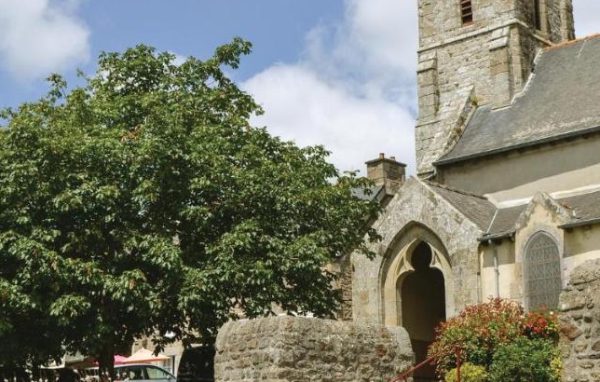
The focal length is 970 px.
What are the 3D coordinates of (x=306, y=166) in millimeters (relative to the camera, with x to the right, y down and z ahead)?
(132, -517, 20267)

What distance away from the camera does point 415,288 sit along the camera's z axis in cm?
2640

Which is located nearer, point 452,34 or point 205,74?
point 205,74

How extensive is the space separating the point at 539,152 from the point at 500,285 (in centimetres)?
421

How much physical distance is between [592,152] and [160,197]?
37.1ft

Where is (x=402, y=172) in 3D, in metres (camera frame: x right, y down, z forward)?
(3.76, -0.66, 35.33)

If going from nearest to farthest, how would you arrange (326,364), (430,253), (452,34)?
(326,364) → (430,253) → (452,34)

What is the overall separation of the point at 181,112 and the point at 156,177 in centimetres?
188

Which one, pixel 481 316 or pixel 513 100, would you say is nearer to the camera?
pixel 481 316

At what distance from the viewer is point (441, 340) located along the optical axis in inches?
817

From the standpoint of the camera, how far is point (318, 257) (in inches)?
734

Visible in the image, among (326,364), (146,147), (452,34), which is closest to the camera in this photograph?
(326,364)

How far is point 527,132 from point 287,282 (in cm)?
969

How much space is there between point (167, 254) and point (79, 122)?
3.84m

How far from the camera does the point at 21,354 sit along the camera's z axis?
19114mm

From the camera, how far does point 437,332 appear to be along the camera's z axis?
71.6ft

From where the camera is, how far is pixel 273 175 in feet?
63.0

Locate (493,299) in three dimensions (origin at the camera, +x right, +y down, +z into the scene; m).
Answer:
(4.36, 2.44, 21.83)

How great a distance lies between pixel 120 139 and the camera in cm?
1854

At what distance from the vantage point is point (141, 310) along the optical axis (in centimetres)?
1794

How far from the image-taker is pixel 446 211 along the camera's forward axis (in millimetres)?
23732

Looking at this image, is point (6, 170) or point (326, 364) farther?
point (6, 170)

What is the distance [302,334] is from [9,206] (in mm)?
8818
